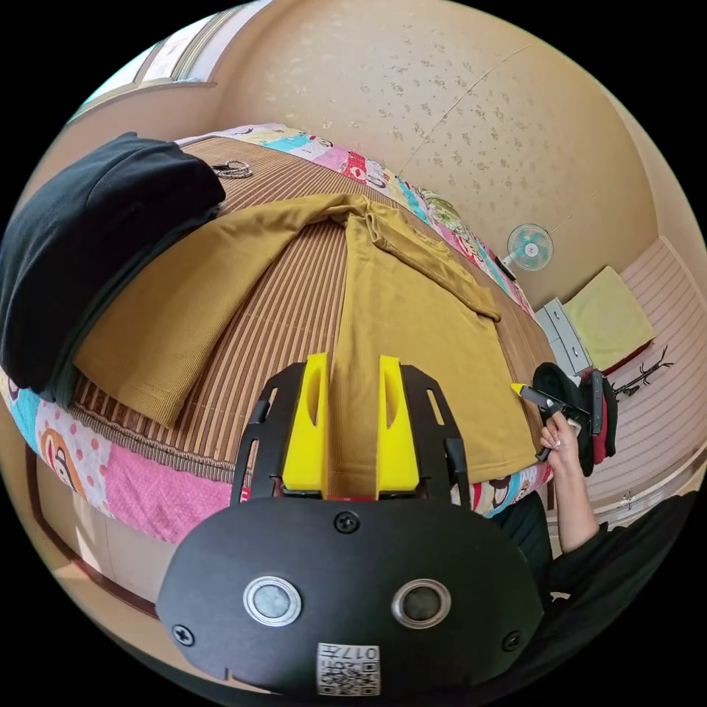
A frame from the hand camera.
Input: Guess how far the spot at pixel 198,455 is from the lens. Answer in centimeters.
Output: Close to 11.9 cm.
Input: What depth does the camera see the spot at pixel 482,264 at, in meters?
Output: It's about 0.942 m away.
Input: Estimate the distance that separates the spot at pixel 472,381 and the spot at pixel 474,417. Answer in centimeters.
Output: That's roughly 6.5 cm.
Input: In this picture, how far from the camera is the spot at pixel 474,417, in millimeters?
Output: 270 mm, roughly.
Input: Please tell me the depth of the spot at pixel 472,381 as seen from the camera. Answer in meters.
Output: 0.309 m or so.
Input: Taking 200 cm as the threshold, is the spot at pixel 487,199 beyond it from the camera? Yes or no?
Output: No
